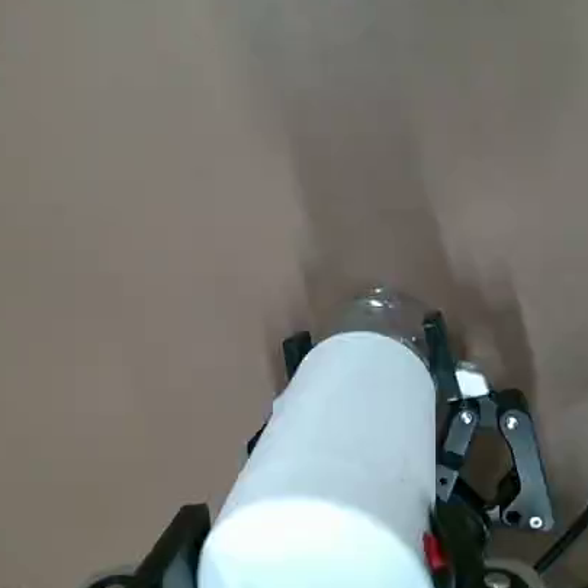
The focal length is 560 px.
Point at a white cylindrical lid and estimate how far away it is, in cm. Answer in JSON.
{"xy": [317, 580], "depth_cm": 12.6}
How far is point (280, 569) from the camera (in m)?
0.13
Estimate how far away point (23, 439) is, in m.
0.35
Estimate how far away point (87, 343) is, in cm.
32.2
